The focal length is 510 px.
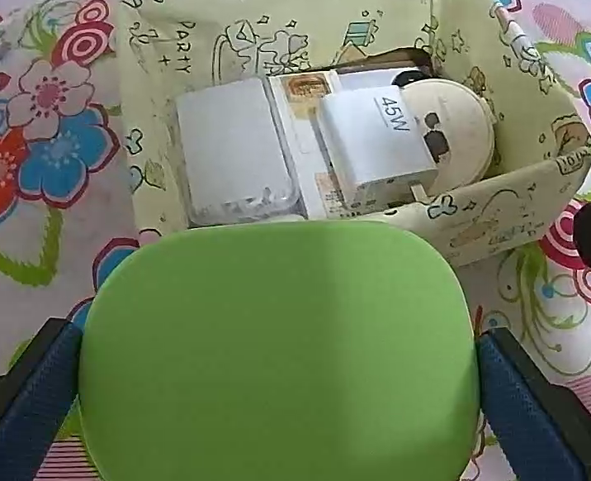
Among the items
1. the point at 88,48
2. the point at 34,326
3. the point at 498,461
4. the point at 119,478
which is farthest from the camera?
the point at 88,48

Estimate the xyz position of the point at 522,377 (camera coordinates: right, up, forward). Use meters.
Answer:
(0.045, -0.028, 0.093)

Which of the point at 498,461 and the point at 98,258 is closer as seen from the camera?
the point at 498,461

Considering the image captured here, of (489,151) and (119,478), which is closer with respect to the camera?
(119,478)

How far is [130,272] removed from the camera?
11.2cm

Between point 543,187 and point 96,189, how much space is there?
244mm

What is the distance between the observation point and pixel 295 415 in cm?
10.2

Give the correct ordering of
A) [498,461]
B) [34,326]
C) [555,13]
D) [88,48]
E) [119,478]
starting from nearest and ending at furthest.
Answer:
[119,478], [498,461], [34,326], [88,48], [555,13]

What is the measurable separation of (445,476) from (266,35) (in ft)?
0.79

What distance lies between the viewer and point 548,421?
0.256 ft

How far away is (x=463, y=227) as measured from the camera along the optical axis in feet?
0.66

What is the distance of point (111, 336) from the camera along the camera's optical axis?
0.11m

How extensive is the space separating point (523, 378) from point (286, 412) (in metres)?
0.05

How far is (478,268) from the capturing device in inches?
10.91

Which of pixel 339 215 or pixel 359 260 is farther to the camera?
pixel 339 215

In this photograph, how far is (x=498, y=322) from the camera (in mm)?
264

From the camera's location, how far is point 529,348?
25.8cm

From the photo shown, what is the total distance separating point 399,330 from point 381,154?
146mm

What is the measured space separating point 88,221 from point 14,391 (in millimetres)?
214

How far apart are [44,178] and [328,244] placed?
0.24 m

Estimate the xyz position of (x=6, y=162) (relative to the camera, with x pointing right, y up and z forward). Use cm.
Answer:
(-19.3, 4.8, 29.7)

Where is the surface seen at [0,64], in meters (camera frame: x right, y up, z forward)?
(-0.232, 0.133, 0.331)

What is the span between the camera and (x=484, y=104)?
0.26 metres
